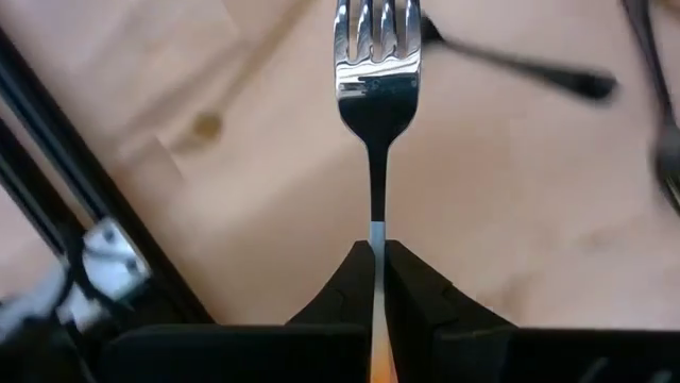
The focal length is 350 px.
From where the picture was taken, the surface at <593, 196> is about 9 inches away.
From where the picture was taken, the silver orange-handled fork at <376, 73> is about 3 inches away.
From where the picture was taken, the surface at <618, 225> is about 9 inches away.
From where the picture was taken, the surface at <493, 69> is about 9 inches away.
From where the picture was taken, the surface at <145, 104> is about 11 inches away.
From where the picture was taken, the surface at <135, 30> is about 10 inches away.
